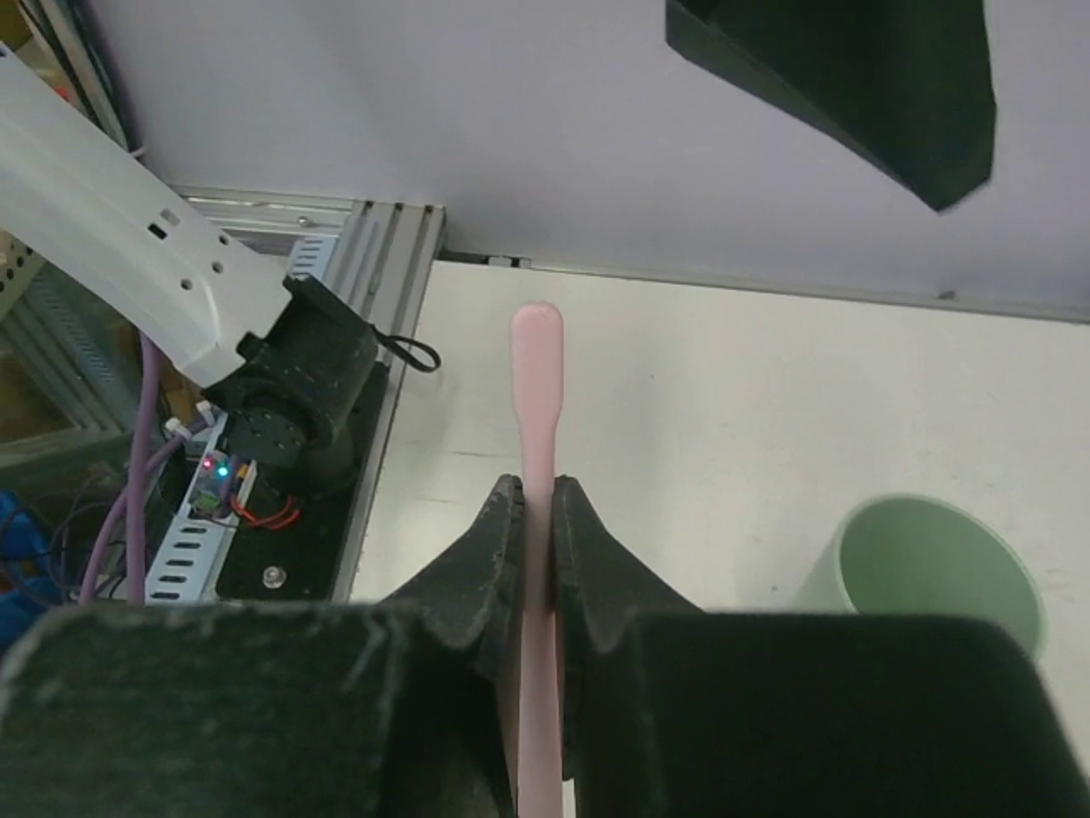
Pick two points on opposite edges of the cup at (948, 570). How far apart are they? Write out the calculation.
Physical size ≈ 8.9 cm
Edges: (826, 547), (1035, 587)
Size in the image = sqrt((1035 - 826)^2 + (587 - 547)^2) = 213 px
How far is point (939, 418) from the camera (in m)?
0.536
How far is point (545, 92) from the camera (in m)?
0.559
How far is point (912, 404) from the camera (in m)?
0.543
